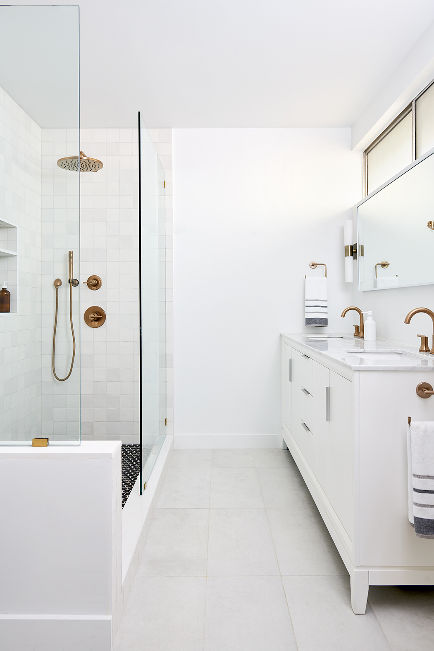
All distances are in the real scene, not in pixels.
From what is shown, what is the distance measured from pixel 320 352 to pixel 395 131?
1689mm

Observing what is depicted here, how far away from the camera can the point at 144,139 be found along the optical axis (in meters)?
2.14

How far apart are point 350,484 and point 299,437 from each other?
1026 millimetres

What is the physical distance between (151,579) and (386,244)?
85.8 inches

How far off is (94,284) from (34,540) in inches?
85.2

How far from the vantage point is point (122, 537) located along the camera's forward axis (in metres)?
1.66

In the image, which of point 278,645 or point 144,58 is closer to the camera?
point 278,645

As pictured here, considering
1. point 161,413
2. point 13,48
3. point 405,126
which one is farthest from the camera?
point 161,413

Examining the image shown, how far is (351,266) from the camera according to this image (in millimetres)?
3045

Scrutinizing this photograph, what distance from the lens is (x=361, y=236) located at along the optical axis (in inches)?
114

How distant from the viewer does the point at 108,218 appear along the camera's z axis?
312 centimetres

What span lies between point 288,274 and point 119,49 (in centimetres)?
183

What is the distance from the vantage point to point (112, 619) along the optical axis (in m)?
1.23

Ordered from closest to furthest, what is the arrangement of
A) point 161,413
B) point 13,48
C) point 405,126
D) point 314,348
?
point 13,48 → point 314,348 → point 405,126 → point 161,413

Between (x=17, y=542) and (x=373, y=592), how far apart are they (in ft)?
4.26

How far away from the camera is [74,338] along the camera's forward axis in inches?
49.6

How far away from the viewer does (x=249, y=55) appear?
2.23 m

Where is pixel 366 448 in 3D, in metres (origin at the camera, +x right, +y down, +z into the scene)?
(0.51, 0.42, 1.38)

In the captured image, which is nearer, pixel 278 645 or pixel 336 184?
pixel 278 645

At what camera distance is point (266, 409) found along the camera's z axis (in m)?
3.18

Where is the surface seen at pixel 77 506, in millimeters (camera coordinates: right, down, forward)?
(-426, 553, 1222)

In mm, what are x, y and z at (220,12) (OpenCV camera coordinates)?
(19, -1491, 1904)

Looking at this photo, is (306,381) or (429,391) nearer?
(429,391)
